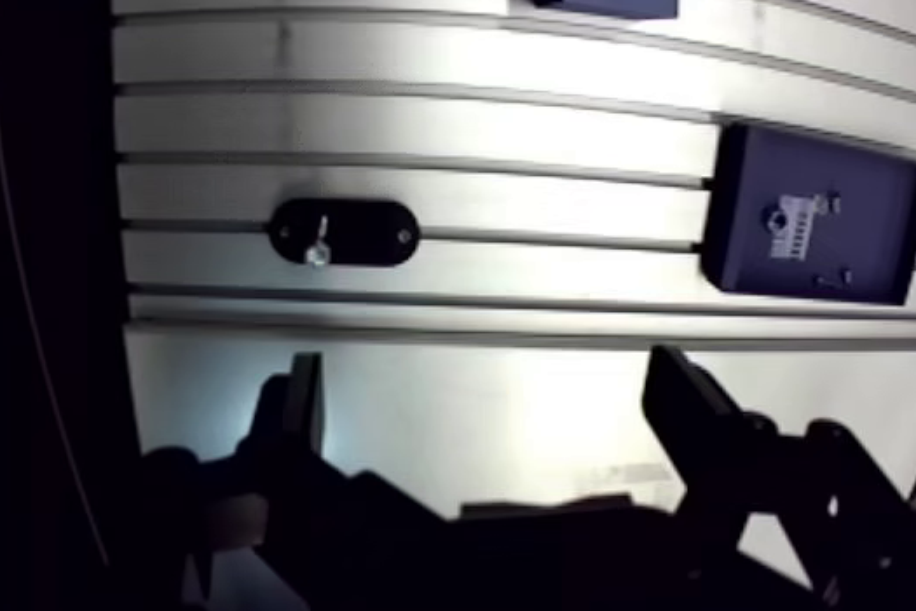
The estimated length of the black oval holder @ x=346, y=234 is 11 cm.
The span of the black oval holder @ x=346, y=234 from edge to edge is 4 cm.
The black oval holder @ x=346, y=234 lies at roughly 45 cm from the camera.
